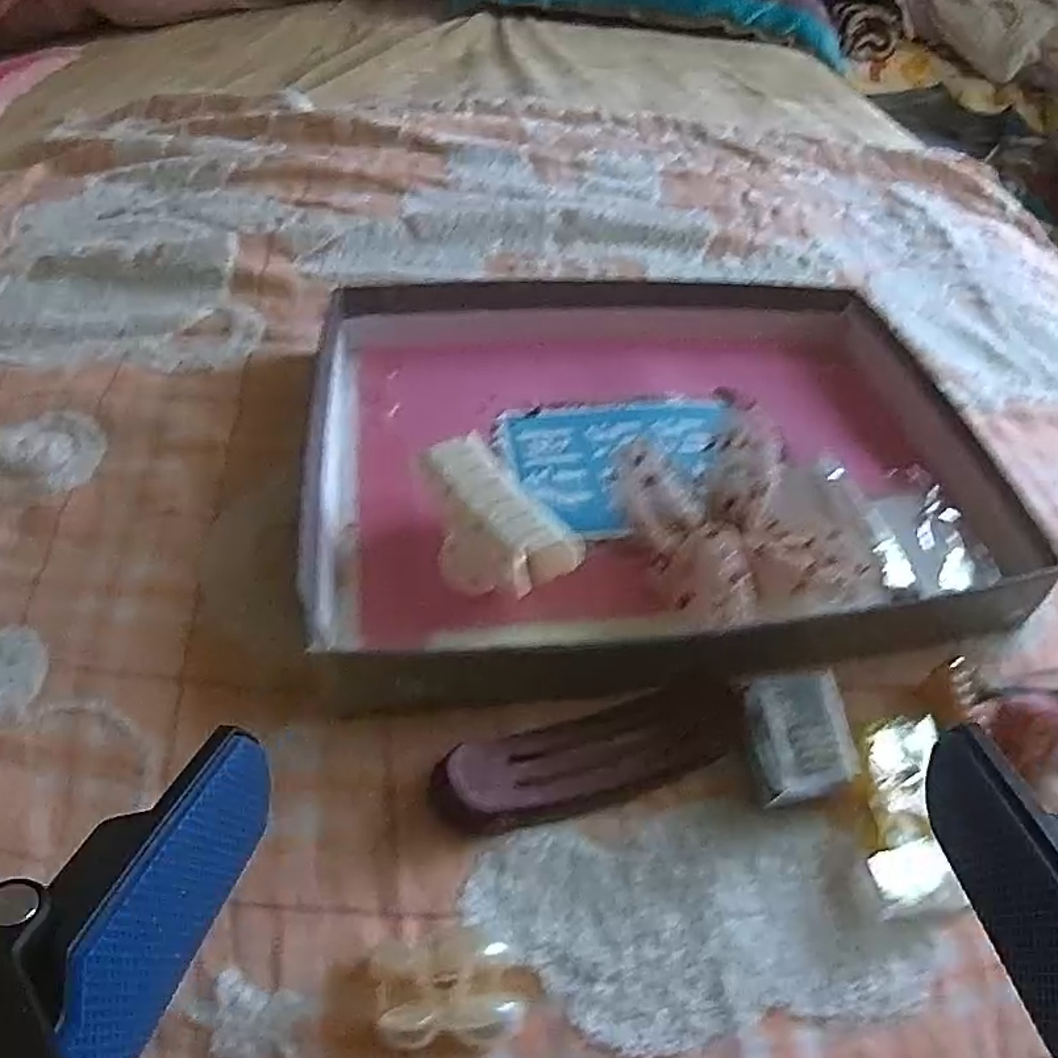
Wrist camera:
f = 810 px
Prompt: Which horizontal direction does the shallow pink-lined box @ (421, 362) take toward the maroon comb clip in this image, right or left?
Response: right

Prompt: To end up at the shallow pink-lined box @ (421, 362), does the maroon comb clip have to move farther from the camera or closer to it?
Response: farther

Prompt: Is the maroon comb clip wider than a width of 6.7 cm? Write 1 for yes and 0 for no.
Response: 0

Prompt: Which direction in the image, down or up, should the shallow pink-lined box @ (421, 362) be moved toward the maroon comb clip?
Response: down

